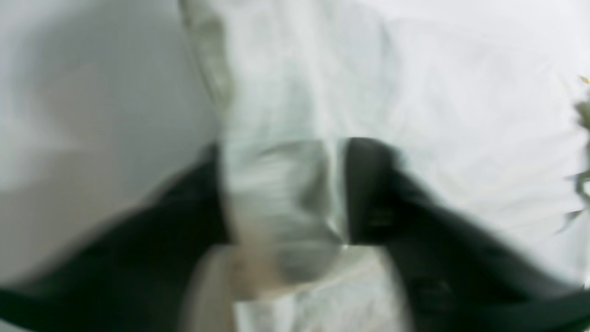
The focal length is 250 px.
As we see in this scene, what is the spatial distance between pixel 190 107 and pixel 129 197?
40 mm

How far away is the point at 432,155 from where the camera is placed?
0.488 ft

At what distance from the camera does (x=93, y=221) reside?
0.09 meters

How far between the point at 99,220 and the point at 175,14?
0.278 feet

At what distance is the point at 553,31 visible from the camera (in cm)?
21.7

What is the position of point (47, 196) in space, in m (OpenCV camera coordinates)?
(-0.085, 0.009, 0.083)

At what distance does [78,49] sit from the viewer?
0.283 feet

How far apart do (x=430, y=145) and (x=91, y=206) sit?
165 millimetres

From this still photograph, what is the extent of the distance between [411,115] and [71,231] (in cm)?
16.4

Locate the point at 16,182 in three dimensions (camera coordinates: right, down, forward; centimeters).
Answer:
(-9.2, 0.5, 8.0)

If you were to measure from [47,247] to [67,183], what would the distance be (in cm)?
2.2

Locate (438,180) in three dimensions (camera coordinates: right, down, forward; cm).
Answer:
(8.3, 0.7, 15.0)

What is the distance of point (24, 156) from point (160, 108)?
1.74 inches

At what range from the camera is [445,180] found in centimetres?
15.2

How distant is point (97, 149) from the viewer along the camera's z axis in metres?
0.09

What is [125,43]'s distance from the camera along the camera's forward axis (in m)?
0.09

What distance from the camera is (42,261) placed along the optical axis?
0.269 feet

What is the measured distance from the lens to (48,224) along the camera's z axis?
0.272 feet
